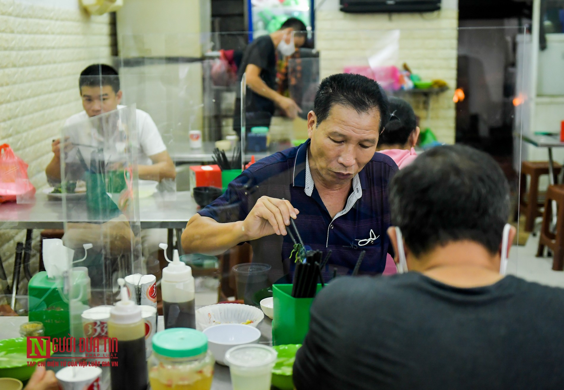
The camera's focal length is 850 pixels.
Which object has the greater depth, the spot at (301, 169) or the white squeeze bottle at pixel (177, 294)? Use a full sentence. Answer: Between the spot at (301, 169) and the white squeeze bottle at pixel (177, 294), the more distant from the lens is the spot at (301, 169).
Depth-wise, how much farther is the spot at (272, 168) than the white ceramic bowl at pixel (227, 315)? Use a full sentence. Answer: Along the optical axis, the spot at (272, 168) is offset behind the white ceramic bowl at pixel (227, 315) by 0.43 metres.
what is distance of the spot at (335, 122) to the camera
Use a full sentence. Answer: In this image, the depth of the spot at (335, 122) is roughly 2.35 metres.
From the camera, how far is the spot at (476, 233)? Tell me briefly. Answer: The spot at (476, 233) sits 1.62 metres from the camera.
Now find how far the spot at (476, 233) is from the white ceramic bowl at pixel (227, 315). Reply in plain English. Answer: Straight-line distance, the white ceramic bowl at pixel (227, 315) to the spot at (476, 233): 0.69 metres.
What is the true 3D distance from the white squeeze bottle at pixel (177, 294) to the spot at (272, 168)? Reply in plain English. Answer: Straight-line distance, the white squeeze bottle at pixel (177, 294) to the spot at (272, 168): 0.71 metres.
